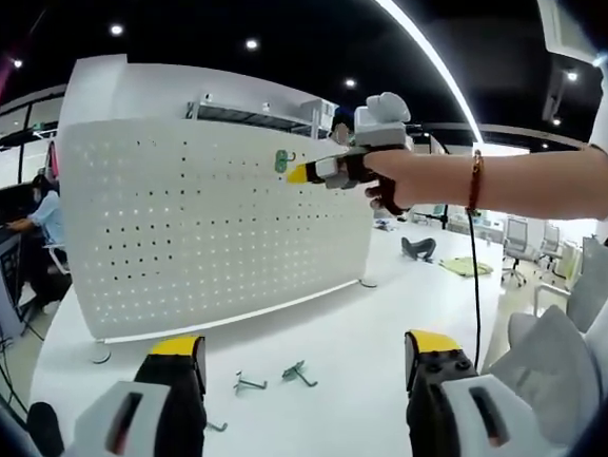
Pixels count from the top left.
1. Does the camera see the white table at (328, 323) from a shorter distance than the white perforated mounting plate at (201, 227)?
no
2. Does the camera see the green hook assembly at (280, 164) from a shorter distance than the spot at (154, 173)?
no
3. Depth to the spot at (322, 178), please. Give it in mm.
around 308 mm
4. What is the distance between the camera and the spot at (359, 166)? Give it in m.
around 0.267 m
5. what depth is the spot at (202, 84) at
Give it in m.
around 2.182 m
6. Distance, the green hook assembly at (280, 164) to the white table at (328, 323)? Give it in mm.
around 332 mm
